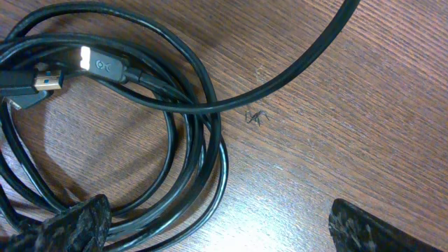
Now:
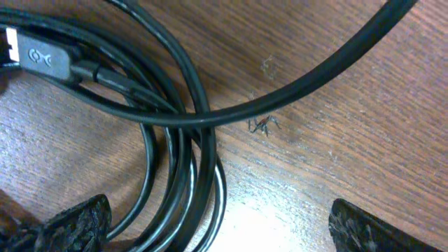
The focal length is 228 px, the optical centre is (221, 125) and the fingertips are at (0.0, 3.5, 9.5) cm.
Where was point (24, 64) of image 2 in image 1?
[92, 70]
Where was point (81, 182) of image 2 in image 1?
[117, 160]
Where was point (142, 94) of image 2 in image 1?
[170, 91]
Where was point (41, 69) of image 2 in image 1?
[102, 74]
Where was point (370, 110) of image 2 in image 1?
[337, 107]
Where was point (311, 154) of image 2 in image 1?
[293, 140]
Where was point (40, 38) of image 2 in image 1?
[105, 53]
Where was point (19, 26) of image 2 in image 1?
[91, 45]
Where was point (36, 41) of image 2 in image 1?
[102, 55]
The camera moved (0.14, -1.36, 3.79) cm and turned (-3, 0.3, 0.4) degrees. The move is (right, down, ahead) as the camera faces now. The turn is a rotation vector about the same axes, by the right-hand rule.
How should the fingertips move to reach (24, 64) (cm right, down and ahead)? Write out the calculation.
In image 1: (92, 70)
Lens distortion: small
With the camera's turn undone = (92, 70) rotated by (3, -0.3, -0.4) degrees = (88, 58)
Parallax in x = 88 - 24 = 64 px
Pixels from centre = 88 - 221 = -133 px
Depth = (focal length * move right - pixels from centre * move ahead) / parallax = (228 * 0.14 - (-133) * 3.79) / 64 = (31.92 - (-504.07)) / 64 = 535.99 / 64 = 8.4 cm
Right of the camera = (x - centre x) * depth / focal length = (24 - 221) * 8.4 / 228 = -7.3 cm
Down from the camera = (y - centre y) * depth / focal length = (64 - 125) * 8.4 / 228 = -2.2 cm
From the fingertips = (right, down, depth) - fingertips = (-7.3, -2.2, 8.4) - (0.0, 3.5, 9.5) = (-7.3, -5.7, -1.1) cm
If I closed now, would that point be between the fingertips? no
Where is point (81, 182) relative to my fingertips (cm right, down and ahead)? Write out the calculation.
In image 1: (117, 160)
Lens distortion: small
With the camera's turn undone = (117, 160) rotated by (3, -0.3, -0.4) degrees = (116, 149)
Parallax in x = 116 - 81 = 35 px
Pixels from centre = 116 - 221 = -105 px
Depth = (focal length * move right - pixels from centre * move ahead) / parallax = (228 * 0.14 - (-105) * 3.79) / 35 = (31.92 - (-397.95)) / 35 = 429.87 / 35 = 12.3 cm
Right of the camera = (x - centre x) * depth / focal length = (81 - 221) * 12.3 / 228 = -7.6 cm
Down from the camera = (y - centre y) * depth / focal length = (182 - 125) * 12.3 / 228 = 3.1 cm
From the fingertips = (right, down, depth) - fingertips = (-7.6, 3.1, 12.3) - (0.0, 3.5, 9.5) = (-7.6, -0.4, 2.8) cm
If I closed now, would that point be between the fingertips? no
